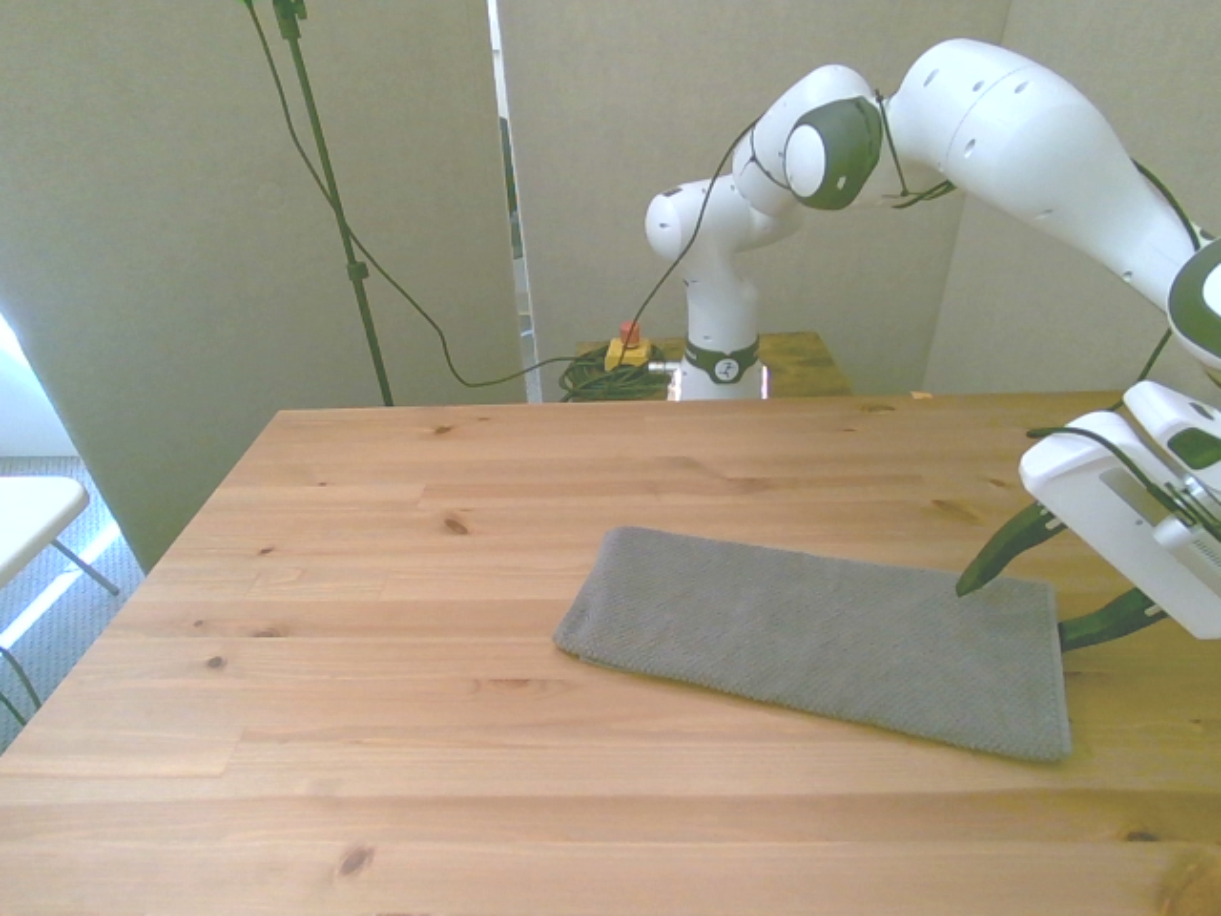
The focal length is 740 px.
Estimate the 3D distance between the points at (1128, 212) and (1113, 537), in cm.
29.1
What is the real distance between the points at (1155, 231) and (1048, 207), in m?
0.09
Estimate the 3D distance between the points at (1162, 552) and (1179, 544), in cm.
1.1
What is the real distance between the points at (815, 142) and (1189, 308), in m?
0.36
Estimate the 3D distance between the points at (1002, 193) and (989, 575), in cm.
32.4
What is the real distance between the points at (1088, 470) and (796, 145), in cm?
42.8
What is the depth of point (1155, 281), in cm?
61.9
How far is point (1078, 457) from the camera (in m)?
0.50
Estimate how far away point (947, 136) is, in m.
0.65
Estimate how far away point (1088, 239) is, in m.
0.64
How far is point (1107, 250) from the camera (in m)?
0.64
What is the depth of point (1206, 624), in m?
0.54
